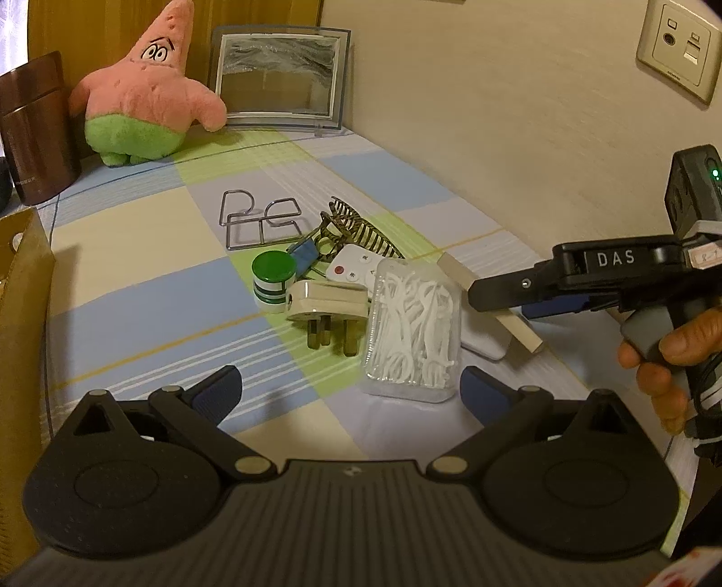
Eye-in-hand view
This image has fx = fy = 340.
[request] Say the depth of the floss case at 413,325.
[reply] 19.6 cm
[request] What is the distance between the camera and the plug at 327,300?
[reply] 19.5 cm
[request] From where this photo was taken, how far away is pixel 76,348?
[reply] 17.7 cm
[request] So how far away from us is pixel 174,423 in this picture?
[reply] 7.3 cm
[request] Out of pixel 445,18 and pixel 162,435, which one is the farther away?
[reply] Pixel 445,18
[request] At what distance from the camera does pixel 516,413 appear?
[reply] 7.8 cm
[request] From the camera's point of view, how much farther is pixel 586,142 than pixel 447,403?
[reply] 5.6 cm
